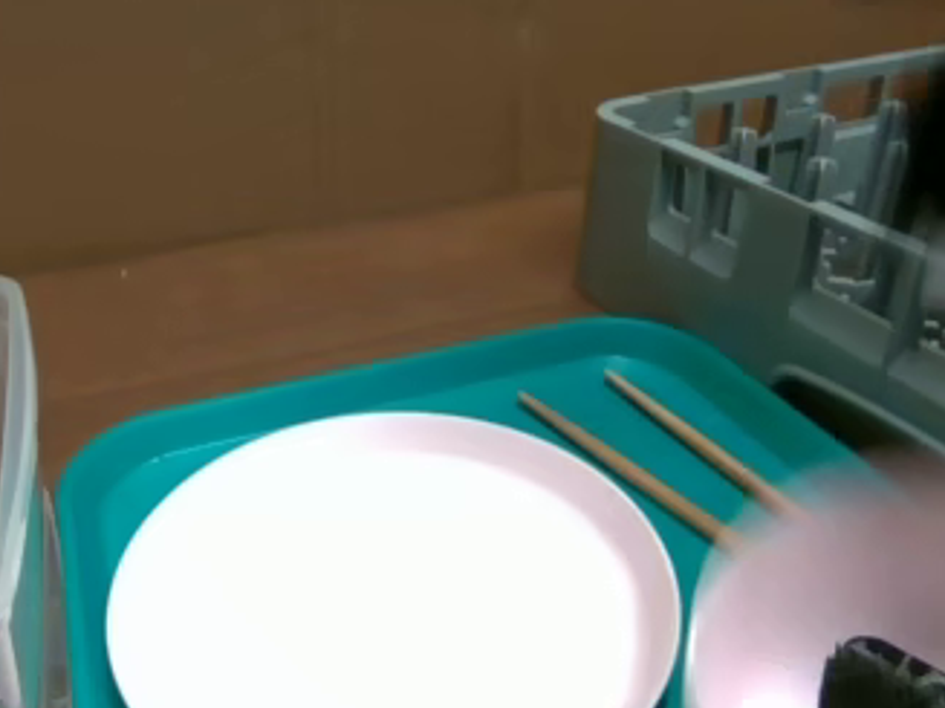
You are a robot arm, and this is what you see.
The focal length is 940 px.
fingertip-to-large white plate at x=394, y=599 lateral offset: 0.7 centimeters right
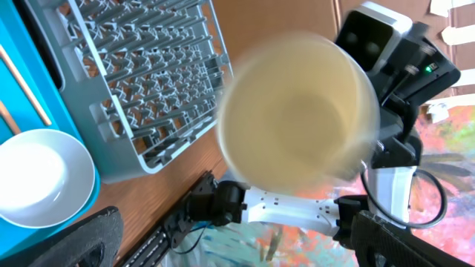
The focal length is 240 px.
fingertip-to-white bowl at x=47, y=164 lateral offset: 26.2 centimeters left
